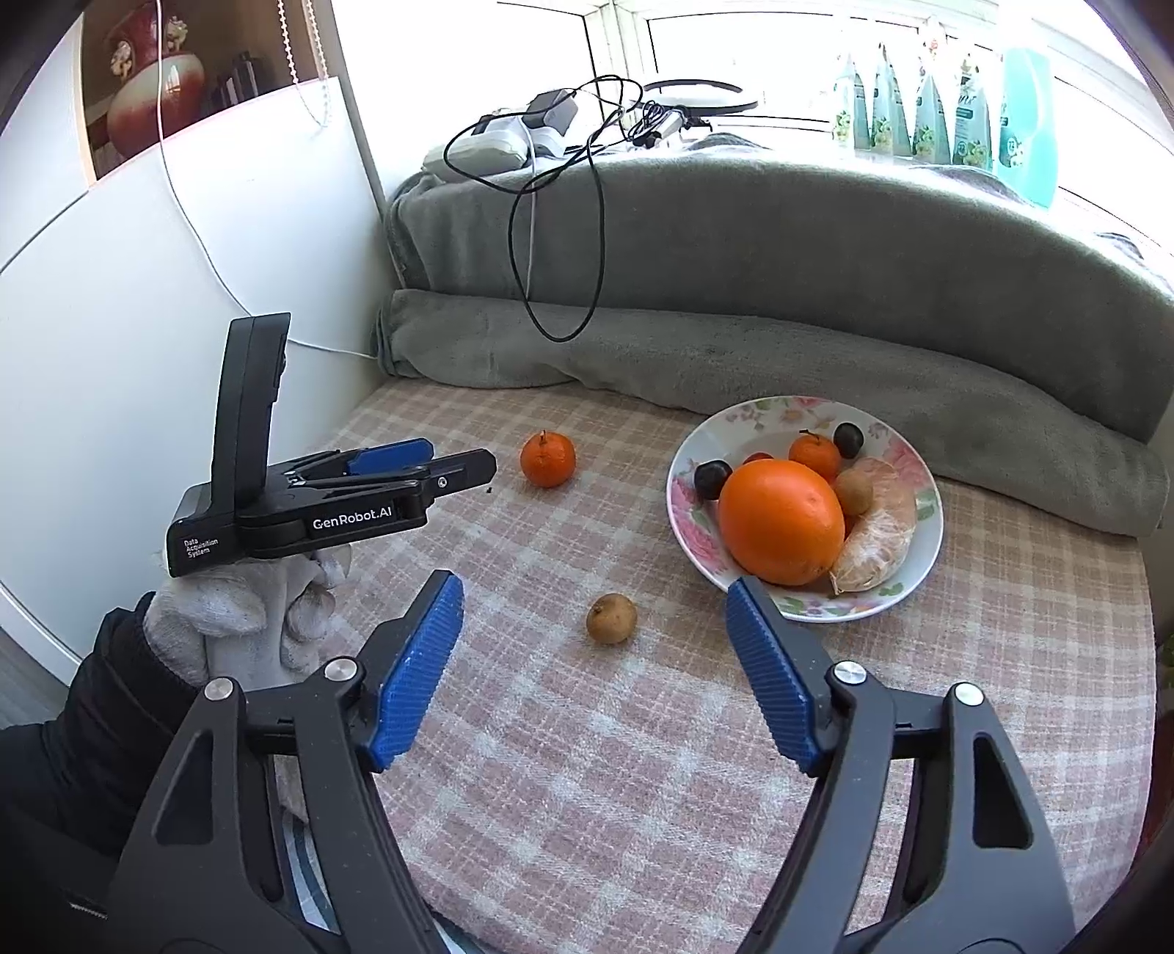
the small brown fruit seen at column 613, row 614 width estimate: 27 mm.
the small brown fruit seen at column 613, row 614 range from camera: 228 mm.
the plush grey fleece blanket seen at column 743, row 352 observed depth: 317 mm.
